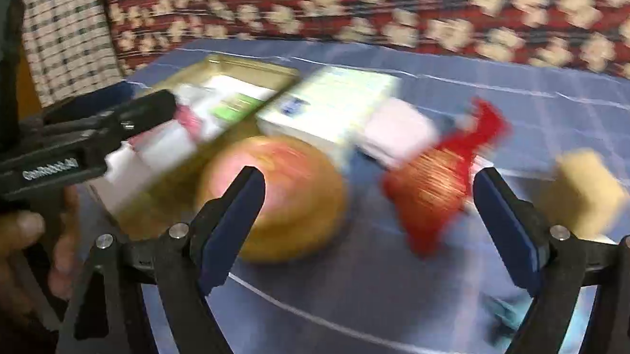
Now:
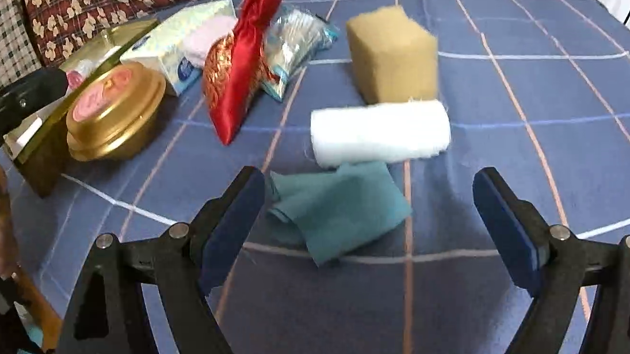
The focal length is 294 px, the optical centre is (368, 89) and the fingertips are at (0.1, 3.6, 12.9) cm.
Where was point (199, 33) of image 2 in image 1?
[384, 123]
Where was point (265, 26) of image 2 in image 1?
[478, 144]
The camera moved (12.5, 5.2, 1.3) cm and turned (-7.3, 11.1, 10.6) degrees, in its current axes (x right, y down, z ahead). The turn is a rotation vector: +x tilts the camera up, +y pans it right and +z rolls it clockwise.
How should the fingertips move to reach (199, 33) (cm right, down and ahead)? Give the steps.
Same point in image 1: (384, 123)
Lens distortion: too large to triangulate
Depth ~ 25.2 cm
Right of the camera ~ -16.6 cm
Down from the camera ~ -5.5 cm
Offset = (right, down, depth) - fingertips = (-16.6, -5.5, 25.2) - (0.1, 3.6, 12.9) = (-16.7, -9.1, 12.3) cm
Between the fingers? no
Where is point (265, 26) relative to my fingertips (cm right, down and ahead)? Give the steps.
Same point in image 1: (478, 144)
Lens distortion: too large to triangulate
Depth ~ 20.4 cm
Right of the camera ~ -7.6 cm
Down from the camera ~ -4.6 cm
Offset = (right, down, depth) - fingertips = (-7.6, -4.6, 20.4) - (0.1, 3.6, 12.9) = (-7.7, -8.2, 7.5) cm
Between the fingers? no
